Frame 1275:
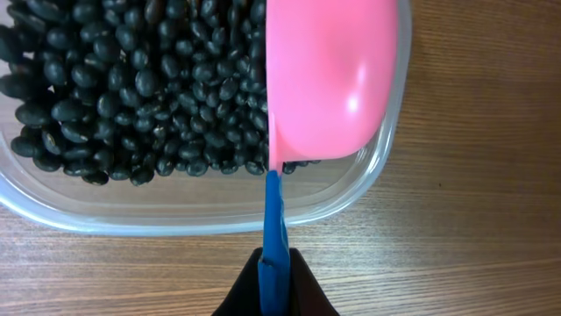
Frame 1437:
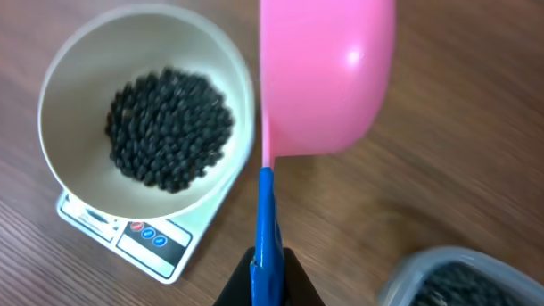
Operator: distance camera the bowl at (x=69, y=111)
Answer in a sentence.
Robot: From where the picture was taken, the bowl at (x=69, y=111) is about 0.245m away.
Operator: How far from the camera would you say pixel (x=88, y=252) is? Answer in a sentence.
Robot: From the look of it, pixel (x=88, y=252) is 0.316m from the camera.
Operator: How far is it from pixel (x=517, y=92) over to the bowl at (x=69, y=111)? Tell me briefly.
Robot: Pixel (x=517, y=92) and the bowl at (x=69, y=111) are 0.450m apart.
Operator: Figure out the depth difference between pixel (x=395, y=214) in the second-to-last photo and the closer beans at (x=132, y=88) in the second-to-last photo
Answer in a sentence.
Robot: How much farther pixel (x=395, y=214) in the second-to-last photo is than the beans at (x=132, y=88) in the second-to-last photo from the camera: 0.116m.
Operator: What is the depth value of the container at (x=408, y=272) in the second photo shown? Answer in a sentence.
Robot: The estimated depth of the container at (x=408, y=272) in the second photo shown from the camera is 0.238m.
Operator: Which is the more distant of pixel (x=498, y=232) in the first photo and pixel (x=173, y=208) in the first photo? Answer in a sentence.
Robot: Comparing pixel (x=173, y=208) in the first photo and pixel (x=498, y=232) in the first photo, the more distant object is pixel (x=498, y=232) in the first photo.
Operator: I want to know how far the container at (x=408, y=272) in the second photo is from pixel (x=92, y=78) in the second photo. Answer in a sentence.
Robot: The container at (x=408, y=272) in the second photo and pixel (x=92, y=78) in the second photo are 0.319m apart.
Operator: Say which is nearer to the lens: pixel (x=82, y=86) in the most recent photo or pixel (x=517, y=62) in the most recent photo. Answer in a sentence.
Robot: Of pixel (x=82, y=86) in the most recent photo and pixel (x=517, y=62) in the most recent photo, the camera is closer to pixel (x=82, y=86) in the most recent photo.
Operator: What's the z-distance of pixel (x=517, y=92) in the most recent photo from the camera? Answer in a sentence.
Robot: Pixel (x=517, y=92) in the most recent photo sits 0.315m from the camera.
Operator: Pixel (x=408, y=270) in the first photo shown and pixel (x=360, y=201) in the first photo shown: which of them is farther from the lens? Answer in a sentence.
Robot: For pixel (x=408, y=270) in the first photo shown versus pixel (x=360, y=201) in the first photo shown, the deeper object is pixel (x=408, y=270) in the first photo shown.
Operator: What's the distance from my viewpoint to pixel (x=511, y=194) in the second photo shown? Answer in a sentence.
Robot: The camera sees pixel (x=511, y=194) in the second photo shown at a depth of 0.305m.
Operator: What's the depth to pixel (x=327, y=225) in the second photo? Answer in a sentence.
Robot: In camera coordinates, pixel (x=327, y=225) in the second photo has a depth of 0.310m.
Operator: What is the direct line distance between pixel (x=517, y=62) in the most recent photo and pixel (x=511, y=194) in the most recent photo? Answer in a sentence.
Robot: The distance of pixel (x=517, y=62) in the most recent photo from pixel (x=511, y=194) in the most recent photo is about 0.146m.
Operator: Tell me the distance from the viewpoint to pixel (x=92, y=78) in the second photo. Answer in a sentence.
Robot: Pixel (x=92, y=78) in the second photo has a depth from the camera of 0.254m.
